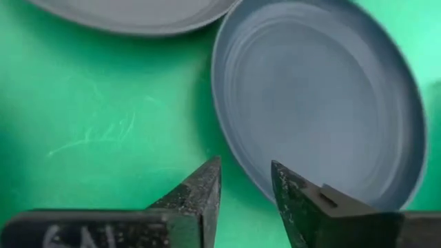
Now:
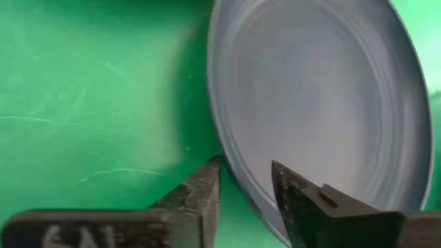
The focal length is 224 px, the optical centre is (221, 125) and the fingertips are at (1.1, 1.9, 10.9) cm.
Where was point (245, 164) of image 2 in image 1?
[255, 164]
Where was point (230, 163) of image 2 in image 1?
[239, 163]
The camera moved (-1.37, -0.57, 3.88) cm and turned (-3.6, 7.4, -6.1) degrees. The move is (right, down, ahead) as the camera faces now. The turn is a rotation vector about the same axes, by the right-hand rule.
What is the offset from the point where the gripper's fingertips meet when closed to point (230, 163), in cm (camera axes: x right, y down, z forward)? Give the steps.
In image 1: (239, 163)
Lens distortion: small
With the camera's turn undone = (239, 163) rotated by (3.6, -7.4, 6.1) degrees = (207, 149)
Parallax in x = 207 − 230 = -23 px
Pixels from centre = 207 − 221 = -14 px
Depth = (focal length × move right − pixels from centre × move ahead) ÷ parallax = (224 × (-1.37) − (-14) × 3.88) ÷ (-23) = (-306.88 − (-54.32)) ÷ (-23) = -252.56 ÷ (-23) = 11.0 cm
Right of the camera = (x − centre x) × depth ÷ focal length = (230 − 221) × 11.0 ÷ 224 = 0.4 cm
Down from the camera = (y − centre y) × depth ÷ focal length = (163 − 125) × 11.0 ÷ 224 = 1.9 cm
Offset = (right, down, depth) − fingertips = (0.4, 1.9, 11.0) − (1.1, 1.9, 10.9) = (-0.7, 0.0, 0.1) cm
Between the fingers? yes
